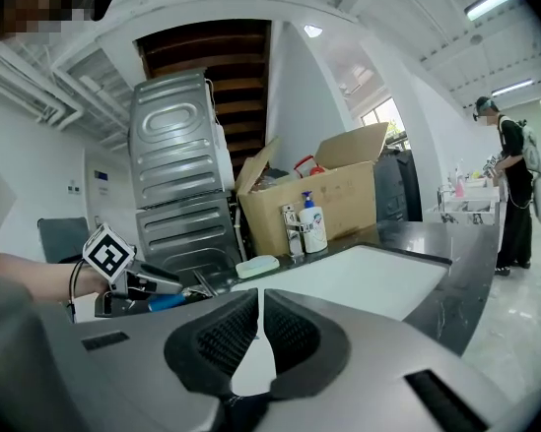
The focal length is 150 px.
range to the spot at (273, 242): 55.0 cm
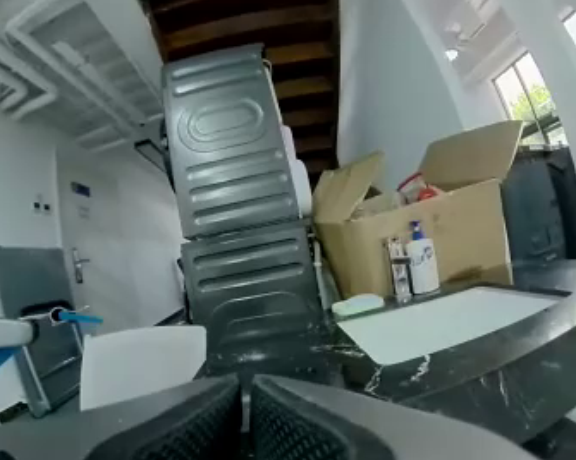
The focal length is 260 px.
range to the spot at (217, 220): 101.7 cm
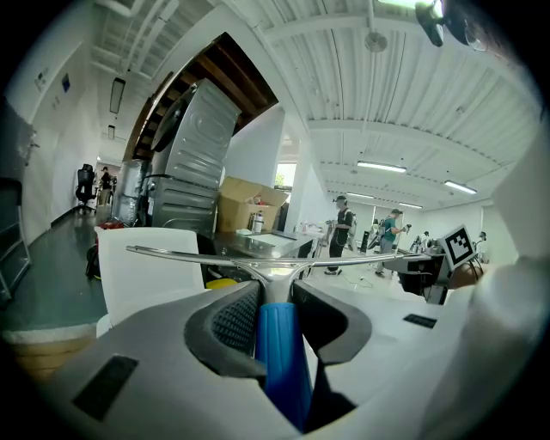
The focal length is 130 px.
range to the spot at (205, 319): 5.1 cm
